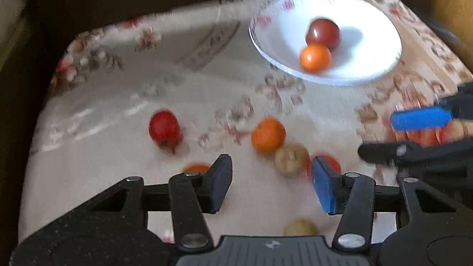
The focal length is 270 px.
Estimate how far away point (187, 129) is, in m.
0.252
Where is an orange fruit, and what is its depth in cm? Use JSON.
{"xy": [269, 135], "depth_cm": 22.3}
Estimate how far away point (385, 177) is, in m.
0.223
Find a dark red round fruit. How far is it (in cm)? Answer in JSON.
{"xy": [322, 31], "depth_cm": 29.2}
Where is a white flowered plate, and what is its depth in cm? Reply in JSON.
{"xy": [368, 51], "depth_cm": 32.0}
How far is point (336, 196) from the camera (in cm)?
10.1
